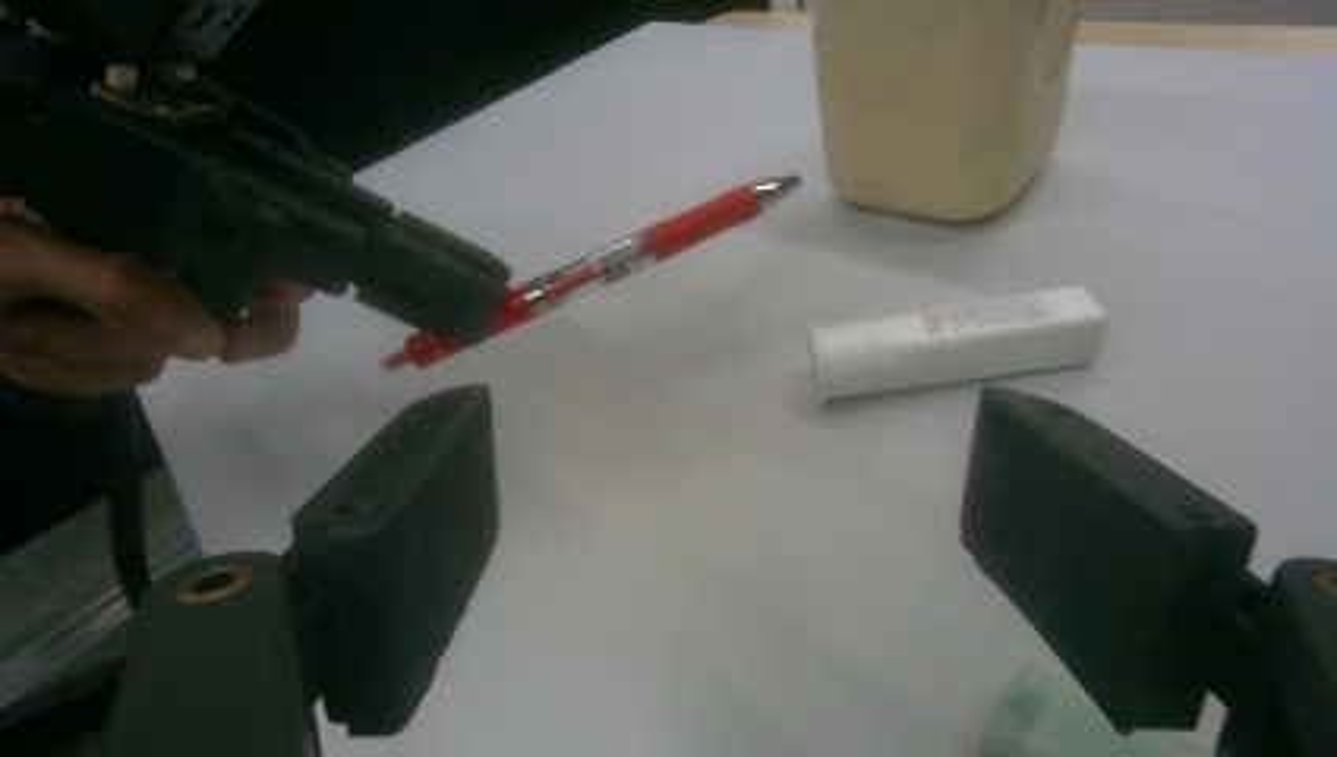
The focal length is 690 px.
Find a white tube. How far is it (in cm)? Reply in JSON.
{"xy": [1032, 332], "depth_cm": 21.2}
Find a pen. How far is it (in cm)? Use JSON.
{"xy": [660, 241], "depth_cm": 21.7}
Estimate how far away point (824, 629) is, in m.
0.176
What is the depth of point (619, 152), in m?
0.428
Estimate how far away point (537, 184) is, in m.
0.420
